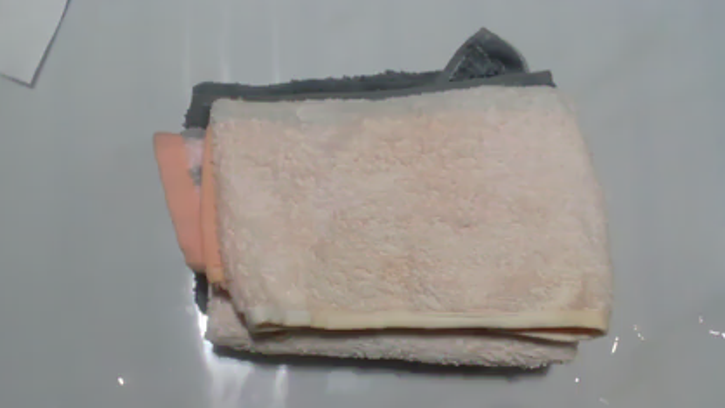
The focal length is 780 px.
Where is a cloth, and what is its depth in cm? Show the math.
Location: (410, 204)
Endpoints: (405, 96), (405, 327)
Apparent span = 327 - 96 = 231 px
Real span ~ 9.7 cm
Depth = focal length * real span / apparent span = 780 * 9.7 / 231 = 32.8 cm
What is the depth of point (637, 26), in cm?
41.8
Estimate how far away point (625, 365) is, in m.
0.41
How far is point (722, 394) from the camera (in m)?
0.41
